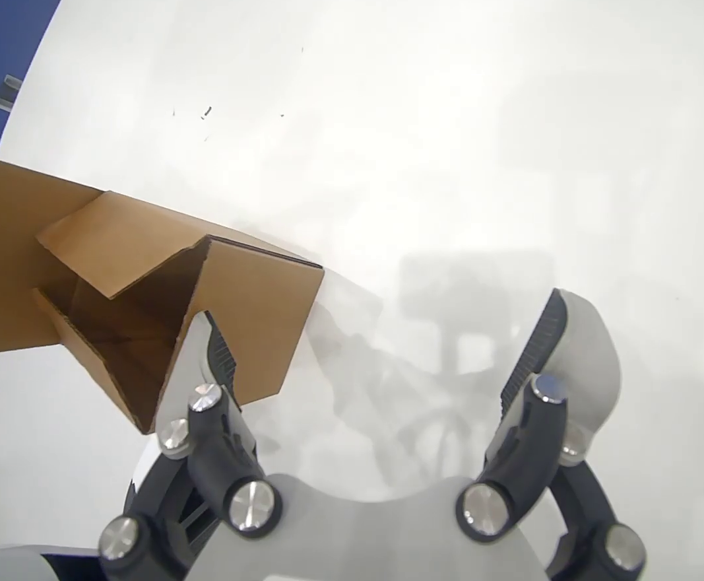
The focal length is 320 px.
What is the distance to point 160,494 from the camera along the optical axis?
0.071 metres

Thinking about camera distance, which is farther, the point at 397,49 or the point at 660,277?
the point at 397,49

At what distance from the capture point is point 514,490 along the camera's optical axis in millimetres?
59

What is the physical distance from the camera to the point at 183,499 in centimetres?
7.5

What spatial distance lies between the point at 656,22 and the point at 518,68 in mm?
61

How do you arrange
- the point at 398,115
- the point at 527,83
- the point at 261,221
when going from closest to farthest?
the point at 527,83
the point at 398,115
the point at 261,221

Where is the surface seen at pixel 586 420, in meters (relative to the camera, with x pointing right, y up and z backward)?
(0.055, -0.030, -0.070)

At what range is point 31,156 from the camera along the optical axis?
1.292ft

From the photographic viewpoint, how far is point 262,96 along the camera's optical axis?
22.7 centimetres

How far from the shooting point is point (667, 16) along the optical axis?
0.412ft

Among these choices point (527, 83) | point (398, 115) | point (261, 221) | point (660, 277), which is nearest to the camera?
point (660, 277)

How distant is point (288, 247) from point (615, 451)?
0.190 meters

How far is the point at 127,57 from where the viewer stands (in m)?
0.320

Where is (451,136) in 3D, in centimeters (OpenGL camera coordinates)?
(5.4, 8.1, -16.4)

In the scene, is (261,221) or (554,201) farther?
(261,221)

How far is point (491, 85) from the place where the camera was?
6.21 inches

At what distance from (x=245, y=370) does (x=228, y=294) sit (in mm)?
45

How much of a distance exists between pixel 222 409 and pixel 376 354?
9.9cm

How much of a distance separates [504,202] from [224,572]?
0.164 metres

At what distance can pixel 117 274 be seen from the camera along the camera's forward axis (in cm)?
12.4

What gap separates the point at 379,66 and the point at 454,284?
0.140m

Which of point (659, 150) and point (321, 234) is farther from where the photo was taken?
point (321, 234)

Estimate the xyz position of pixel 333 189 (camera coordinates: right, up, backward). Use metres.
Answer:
(-0.009, 0.060, -0.191)
